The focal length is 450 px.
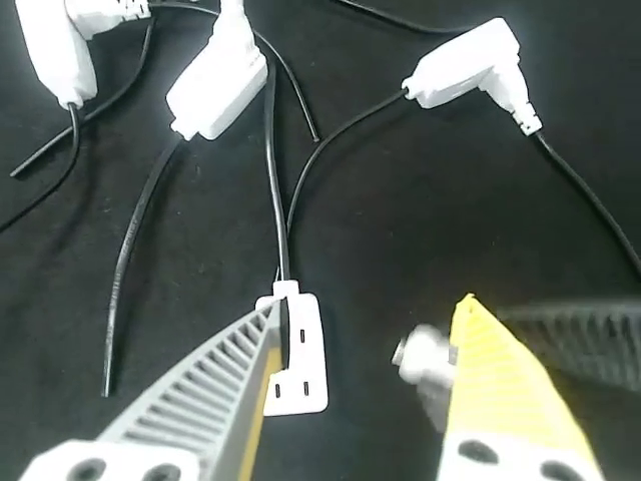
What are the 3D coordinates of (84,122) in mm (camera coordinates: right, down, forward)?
(-115, -57, 234)

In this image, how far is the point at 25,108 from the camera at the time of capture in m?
0.236

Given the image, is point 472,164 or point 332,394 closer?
point 332,394

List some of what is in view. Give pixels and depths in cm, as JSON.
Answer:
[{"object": "outlet socket", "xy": [297, 364], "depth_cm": 19.8}]

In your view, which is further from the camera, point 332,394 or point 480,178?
point 480,178

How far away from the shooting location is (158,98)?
0.786 feet

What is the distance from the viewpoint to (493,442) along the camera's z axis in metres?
0.071

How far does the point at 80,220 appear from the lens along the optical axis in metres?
0.224

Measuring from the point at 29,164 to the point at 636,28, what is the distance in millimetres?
341

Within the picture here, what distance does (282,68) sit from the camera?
24.7 centimetres

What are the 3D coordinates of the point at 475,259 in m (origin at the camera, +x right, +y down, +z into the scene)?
(0.083, 0.012, 0.228)

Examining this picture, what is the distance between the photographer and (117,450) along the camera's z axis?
0.240 ft

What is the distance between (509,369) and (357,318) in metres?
0.133

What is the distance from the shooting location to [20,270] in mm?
218

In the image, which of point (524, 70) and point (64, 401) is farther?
point (524, 70)

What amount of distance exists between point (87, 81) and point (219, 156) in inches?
2.92

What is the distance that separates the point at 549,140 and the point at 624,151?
0.134 ft

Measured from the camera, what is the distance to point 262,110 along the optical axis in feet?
0.790
